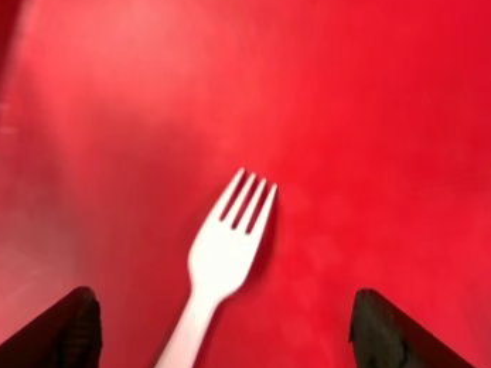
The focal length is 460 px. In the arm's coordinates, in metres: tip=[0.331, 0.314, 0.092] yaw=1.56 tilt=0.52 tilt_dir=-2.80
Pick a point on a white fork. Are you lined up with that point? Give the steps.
White fork: pixel (224, 248)
Spot straight below the gripper: (272, 237)
Error right in the image ≈ -0.020 m
Error up in the image ≈ -0.005 m
Image right, in the arm's axes = (cos(yaw), sin(yaw)) = (cos(1.56), sin(1.56)) = (0.011, 1.000)
Image up, in the arm's axes = (-sin(yaw), cos(yaw)) = (-1.000, 0.011)
Move = error right * image right + error up * image up = -0.020 * (0.011, 1.000) + (-0.005) * (-1.000, 0.011) = (0.005, -0.020) m
Goal = tip + move = (0.331, 0.314) + (0.005, -0.020) = (0.336, 0.294) m
Distance to move = sqrt(0.005^2 + (-0.020)^2) = 0.021 m
Lined up (within 0.02 m)? 0.021 >= 0.02, so no
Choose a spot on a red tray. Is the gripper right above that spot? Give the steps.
Red tray: pixel (401, 46)
Spot straight below the gripper: (272, 237)
Error right in the image ≈ 0.052 m
Error up in the image ≈ 0.079 m
Image right, in the arm's axes = (cos(yaw), sin(yaw)) = (cos(1.56), sin(1.56)) = (0.011, 1.000)
Image up, in the arm's axes = (-sin(yaw), cos(yaw)) = (-1.000, 0.011)
Move = error right * image right + error up * image up = 0.052 * (0.011, 1.000) + 0.079 * (-1.000, 0.011) = (-0.078, 0.053) m
Goal = tip + move = (0.331, 0.314) + (-0.078, 0.053) = (0.253, 0.367) m
Distance to move = sqrt((-0.078)^2 + 0.053^2) = 0.094 m
Lined up (within 0.02 m)? 0.094 >= 0.02, so no
